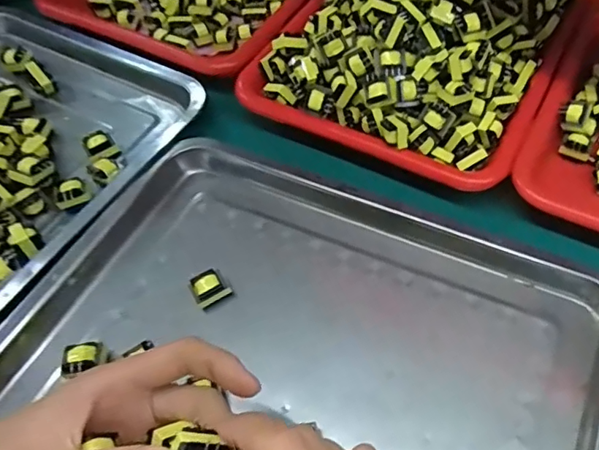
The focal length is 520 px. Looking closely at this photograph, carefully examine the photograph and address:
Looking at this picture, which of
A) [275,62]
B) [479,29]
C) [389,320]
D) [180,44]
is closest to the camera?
[389,320]

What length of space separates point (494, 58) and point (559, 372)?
0.859 feet

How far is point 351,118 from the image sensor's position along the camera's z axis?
44.0 centimetres

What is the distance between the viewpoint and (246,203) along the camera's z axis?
0.439 m

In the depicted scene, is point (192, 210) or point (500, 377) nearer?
point (500, 377)

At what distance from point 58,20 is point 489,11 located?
1.381 feet

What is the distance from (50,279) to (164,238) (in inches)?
3.09

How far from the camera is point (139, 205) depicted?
0.439 meters

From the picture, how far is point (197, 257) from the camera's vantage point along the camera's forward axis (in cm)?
42.0

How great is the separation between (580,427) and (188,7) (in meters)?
0.519

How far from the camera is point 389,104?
0.411 m

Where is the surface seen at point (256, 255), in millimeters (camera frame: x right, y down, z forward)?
(-31, 24, 416)

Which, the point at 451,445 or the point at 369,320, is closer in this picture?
the point at 451,445

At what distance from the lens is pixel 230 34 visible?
532mm

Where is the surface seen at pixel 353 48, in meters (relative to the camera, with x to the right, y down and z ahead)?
(0.046, -0.144, 0.421)

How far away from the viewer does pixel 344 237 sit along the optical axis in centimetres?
40.8

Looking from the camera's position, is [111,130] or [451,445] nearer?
[451,445]

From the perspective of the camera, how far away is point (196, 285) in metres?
0.386

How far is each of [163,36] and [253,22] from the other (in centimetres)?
8.9

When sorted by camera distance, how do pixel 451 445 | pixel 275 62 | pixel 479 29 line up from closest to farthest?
pixel 451 445 → pixel 479 29 → pixel 275 62

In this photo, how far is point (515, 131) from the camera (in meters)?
0.401

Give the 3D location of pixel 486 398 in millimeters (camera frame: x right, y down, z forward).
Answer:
(124, 115, 327)

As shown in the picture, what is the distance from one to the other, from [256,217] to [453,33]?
0.223 m
